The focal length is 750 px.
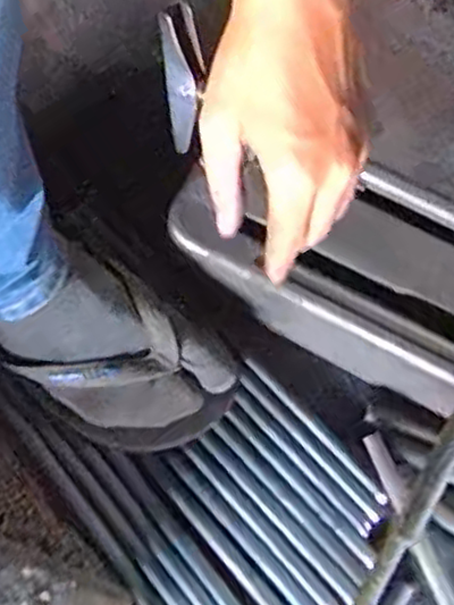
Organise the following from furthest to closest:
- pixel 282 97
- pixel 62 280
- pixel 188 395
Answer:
1. pixel 188 395
2. pixel 62 280
3. pixel 282 97

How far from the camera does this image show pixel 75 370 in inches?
19.12

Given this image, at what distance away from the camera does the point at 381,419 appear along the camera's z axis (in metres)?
0.540

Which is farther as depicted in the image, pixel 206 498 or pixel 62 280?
pixel 206 498

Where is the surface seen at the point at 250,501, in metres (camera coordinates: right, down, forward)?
(0.015, 0.134, 0.521)

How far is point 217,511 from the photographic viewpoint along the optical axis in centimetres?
51.7

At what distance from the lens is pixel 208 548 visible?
1.682 ft

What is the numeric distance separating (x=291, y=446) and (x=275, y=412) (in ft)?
0.083

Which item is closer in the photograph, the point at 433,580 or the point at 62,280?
the point at 62,280

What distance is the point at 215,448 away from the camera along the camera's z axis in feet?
1.733

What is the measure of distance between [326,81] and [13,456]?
1.113ft

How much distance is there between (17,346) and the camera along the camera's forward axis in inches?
19.24

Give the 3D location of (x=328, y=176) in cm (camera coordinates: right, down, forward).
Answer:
(4.7, -5.8, 34.6)

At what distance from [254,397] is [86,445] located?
122 millimetres

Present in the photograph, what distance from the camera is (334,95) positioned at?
334 millimetres

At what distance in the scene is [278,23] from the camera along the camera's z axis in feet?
1.055

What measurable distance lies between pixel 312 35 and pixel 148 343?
240 mm

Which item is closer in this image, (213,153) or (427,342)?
(213,153)

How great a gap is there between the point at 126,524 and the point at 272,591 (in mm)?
106

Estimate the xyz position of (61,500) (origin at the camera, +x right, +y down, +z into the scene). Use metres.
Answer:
(-0.113, 0.134, 0.518)

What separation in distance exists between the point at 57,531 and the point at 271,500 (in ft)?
0.479

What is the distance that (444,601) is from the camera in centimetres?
51.2

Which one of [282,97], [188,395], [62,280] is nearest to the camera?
[282,97]
